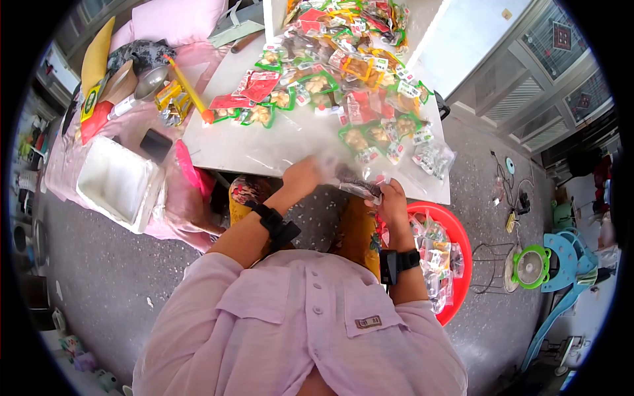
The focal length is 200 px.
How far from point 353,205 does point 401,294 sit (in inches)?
10.06

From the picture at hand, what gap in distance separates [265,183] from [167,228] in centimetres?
33.5

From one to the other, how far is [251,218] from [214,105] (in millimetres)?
361

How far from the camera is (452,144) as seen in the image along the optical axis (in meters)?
1.159

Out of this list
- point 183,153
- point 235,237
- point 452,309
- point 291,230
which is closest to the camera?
point 235,237

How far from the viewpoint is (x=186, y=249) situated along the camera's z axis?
83.0cm

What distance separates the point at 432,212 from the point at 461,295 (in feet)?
1.582

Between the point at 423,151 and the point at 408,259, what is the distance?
12.71 inches

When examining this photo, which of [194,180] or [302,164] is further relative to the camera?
[194,180]

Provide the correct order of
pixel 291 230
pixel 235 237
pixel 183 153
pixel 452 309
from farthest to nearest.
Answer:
pixel 452 309, pixel 183 153, pixel 291 230, pixel 235 237

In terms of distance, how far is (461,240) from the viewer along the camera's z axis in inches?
31.37

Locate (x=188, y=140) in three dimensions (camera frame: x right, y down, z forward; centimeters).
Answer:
(-36.3, -16.2, 46.8)

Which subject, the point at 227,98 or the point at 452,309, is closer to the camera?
the point at 227,98

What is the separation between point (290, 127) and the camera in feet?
1.594

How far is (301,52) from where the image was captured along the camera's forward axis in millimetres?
512

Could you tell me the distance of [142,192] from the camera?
0.417 m

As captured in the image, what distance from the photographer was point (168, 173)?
1.592 feet

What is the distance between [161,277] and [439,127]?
55.86 inches

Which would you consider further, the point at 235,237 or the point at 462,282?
the point at 462,282

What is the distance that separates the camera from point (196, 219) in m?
0.535

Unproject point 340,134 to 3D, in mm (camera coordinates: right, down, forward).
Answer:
(57, -163, 492)

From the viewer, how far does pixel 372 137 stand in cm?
49.8

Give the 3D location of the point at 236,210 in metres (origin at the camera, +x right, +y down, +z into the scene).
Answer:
(-0.198, 0.031, 0.467)
